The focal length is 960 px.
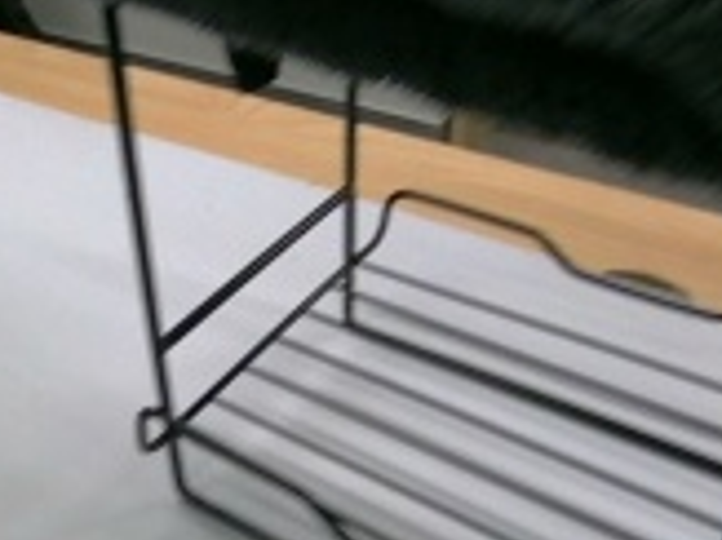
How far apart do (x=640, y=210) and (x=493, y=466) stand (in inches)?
7.77

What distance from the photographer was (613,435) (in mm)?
343

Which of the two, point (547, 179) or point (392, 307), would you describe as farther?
point (547, 179)

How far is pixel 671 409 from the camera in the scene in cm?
35.4

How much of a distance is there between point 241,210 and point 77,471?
0.171 m

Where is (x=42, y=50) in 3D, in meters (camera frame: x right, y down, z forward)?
(-0.215, -0.149, 0.639)

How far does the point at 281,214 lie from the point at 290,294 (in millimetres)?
59

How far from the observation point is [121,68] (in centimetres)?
22.9

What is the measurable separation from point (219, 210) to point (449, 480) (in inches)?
7.36

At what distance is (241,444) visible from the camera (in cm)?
33.1

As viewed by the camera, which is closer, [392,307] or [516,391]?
[516,391]

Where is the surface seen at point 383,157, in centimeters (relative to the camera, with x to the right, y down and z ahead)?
(0.9, -5.8, 52.3)

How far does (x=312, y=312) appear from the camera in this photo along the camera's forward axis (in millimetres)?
392

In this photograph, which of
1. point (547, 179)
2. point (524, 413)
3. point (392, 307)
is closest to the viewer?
point (524, 413)

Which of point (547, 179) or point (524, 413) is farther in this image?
point (547, 179)

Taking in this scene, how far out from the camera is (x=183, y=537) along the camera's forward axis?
0.298 m

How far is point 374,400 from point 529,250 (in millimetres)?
122

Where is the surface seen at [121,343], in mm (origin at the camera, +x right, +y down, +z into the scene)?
(-95, 29, 372)

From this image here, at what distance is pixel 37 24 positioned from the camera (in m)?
1.640

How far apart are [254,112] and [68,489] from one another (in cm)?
30.6

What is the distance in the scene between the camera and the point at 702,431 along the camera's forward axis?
13.61 inches

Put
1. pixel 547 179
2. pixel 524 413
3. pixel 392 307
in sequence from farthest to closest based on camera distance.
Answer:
pixel 547 179
pixel 392 307
pixel 524 413

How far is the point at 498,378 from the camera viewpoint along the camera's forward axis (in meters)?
0.362
